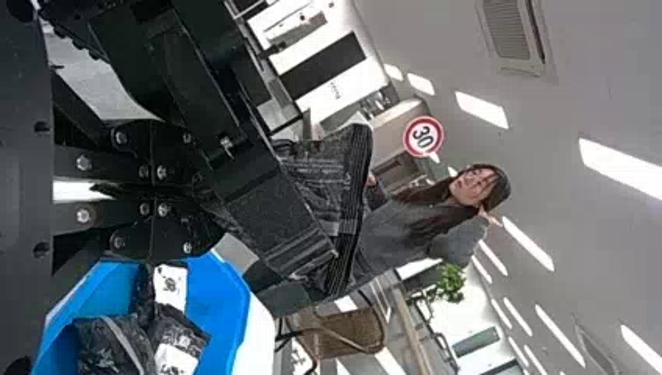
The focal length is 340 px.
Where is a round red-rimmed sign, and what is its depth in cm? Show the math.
Location: (423, 132)
Edges: (409, 151), (439, 122)
Span in the image = sqrt((439 - 409)^2 + (151 - 122)^2) = 42 px
Physical span ≈ 47.6 cm
Depth = focal length * physical span / span in the image = 340 * 47.6 / 42 = 385.3 cm
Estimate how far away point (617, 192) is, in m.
2.597
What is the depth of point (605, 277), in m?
3.284
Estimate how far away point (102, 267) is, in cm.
40.8
